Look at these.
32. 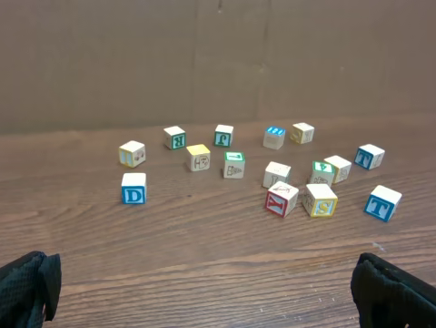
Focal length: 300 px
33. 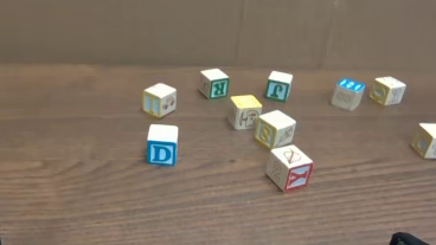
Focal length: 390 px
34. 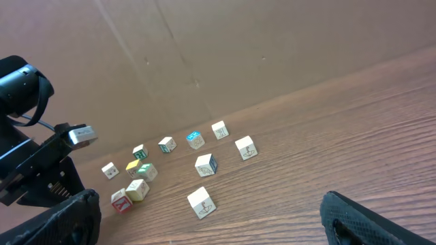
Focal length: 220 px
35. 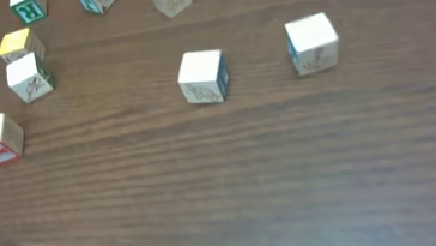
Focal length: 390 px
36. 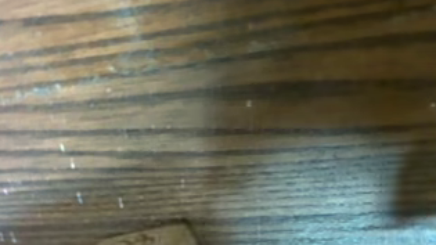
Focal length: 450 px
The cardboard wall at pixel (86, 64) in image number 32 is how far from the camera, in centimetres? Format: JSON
{"result_cm": 52}
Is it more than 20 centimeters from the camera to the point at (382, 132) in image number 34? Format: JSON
{"result": true}
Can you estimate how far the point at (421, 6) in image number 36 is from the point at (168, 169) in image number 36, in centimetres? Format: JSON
{"result_cm": 7}
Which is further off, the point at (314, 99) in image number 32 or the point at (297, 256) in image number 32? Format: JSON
{"result": "point at (314, 99) in image number 32"}
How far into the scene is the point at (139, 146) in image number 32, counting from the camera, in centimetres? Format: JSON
{"result_cm": 46}
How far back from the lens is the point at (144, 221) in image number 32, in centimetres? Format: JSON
{"result_cm": 36}
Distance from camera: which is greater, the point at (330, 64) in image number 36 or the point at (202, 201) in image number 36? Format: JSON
{"result": "point at (202, 201) in image number 36"}
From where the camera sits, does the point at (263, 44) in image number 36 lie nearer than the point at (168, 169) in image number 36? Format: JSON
{"result": true}
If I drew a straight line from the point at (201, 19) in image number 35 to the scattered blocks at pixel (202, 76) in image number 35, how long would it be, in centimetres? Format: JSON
{"result_cm": 10}
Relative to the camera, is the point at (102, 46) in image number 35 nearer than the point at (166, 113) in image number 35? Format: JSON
{"result": false}
